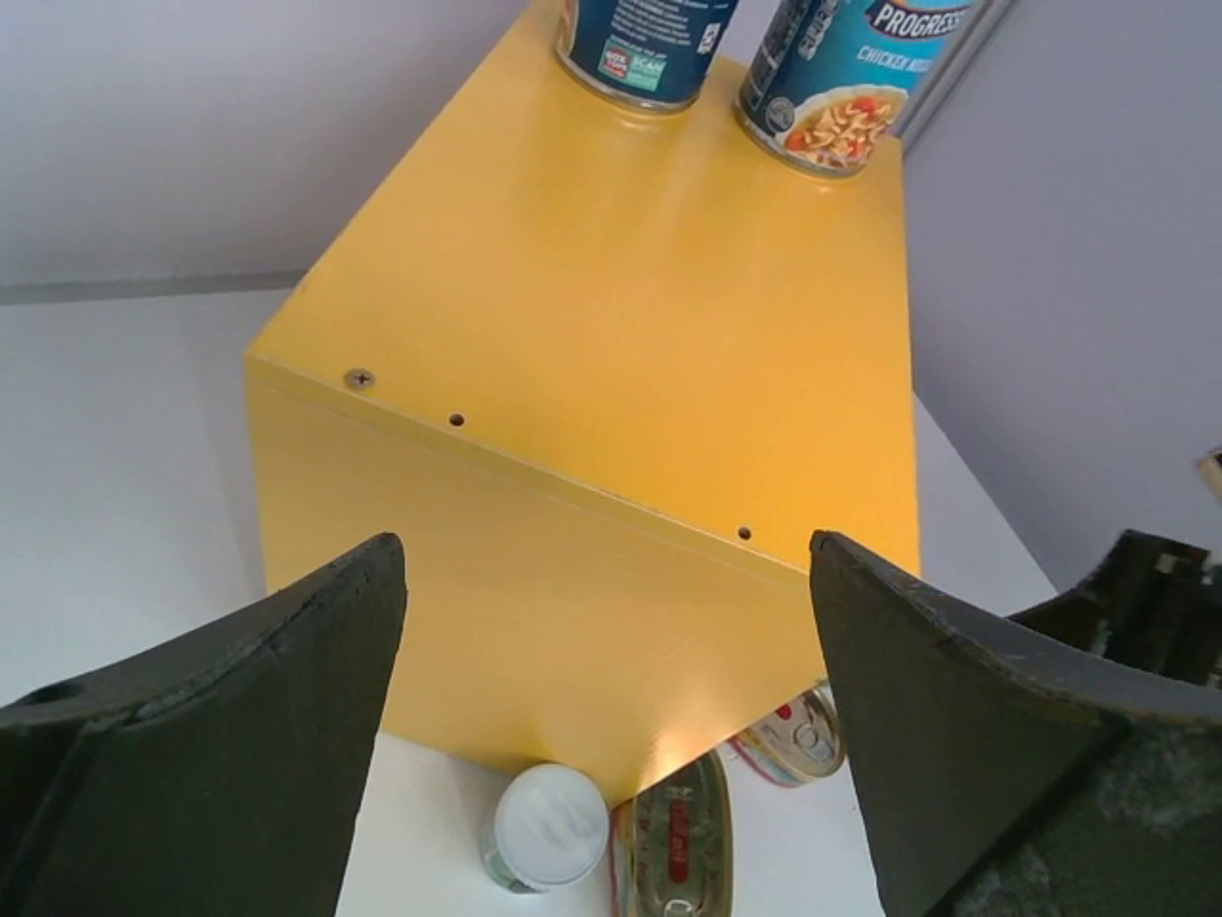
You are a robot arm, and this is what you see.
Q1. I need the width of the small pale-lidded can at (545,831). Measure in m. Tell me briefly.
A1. Probably around 0.081 m.

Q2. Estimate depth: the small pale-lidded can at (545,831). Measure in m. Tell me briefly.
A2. Maybe 0.436 m.

